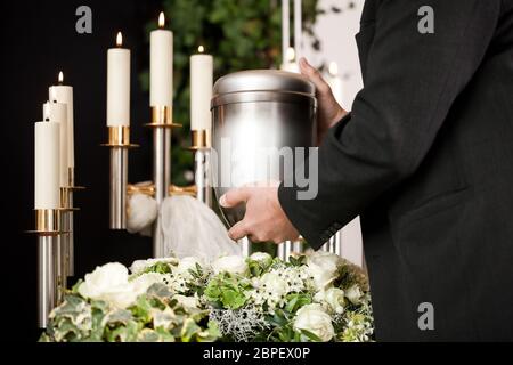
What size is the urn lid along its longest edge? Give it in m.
0.18

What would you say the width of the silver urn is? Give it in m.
0.19

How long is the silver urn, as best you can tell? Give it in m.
0.28

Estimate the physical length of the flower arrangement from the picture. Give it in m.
0.53

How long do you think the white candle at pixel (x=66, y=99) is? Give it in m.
0.21

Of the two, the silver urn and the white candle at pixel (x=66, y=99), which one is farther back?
white candle

